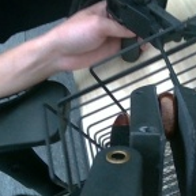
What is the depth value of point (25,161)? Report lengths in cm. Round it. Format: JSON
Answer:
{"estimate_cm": 54}
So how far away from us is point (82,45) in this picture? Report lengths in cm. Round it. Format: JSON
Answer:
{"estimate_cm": 34}
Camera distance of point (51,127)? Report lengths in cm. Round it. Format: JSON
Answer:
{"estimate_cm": 37}
